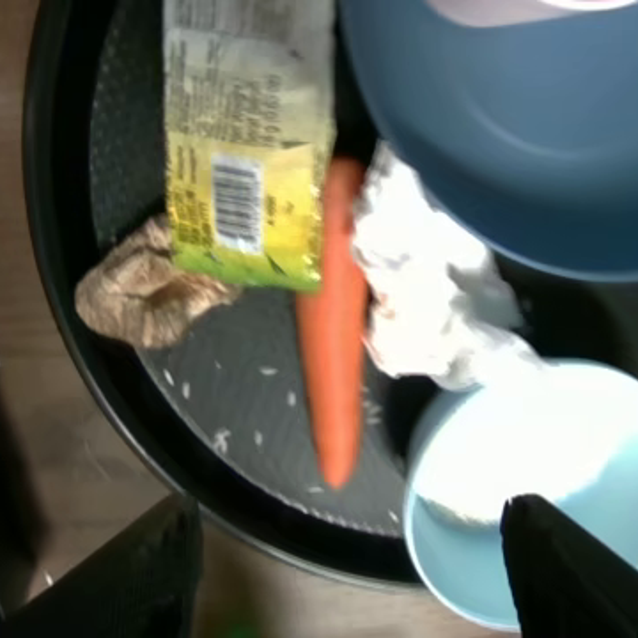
Which way should the camera pan to push the round tray at (94, 85) out of the frame as quickly as possible: left or right?
Right
Is the round tray at (94, 85) less or more of a hazard to an arm working on the right side of the view than to one on the left?
Less
